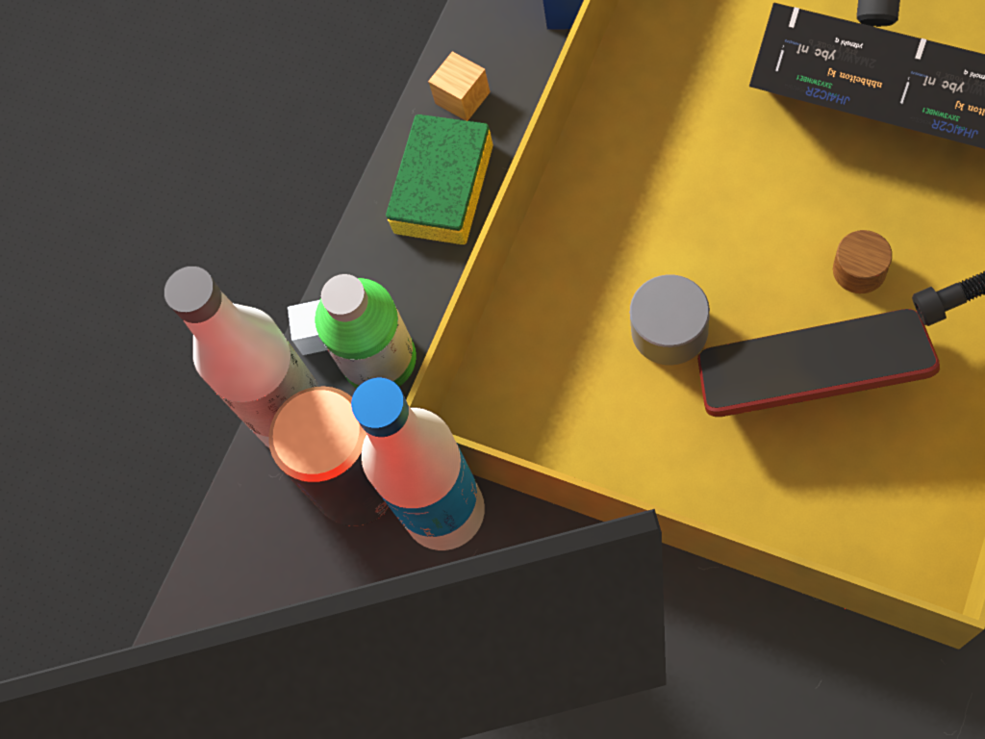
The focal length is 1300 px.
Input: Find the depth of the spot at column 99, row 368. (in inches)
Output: 77.8 inches
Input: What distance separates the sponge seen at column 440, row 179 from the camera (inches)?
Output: 39.8 inches
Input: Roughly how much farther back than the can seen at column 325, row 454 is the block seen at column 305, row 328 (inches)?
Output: 5.4 inches
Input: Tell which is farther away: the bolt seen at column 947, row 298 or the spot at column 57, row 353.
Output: the spot at column 57, row 353
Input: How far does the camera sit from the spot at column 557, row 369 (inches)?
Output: 38.2 inches
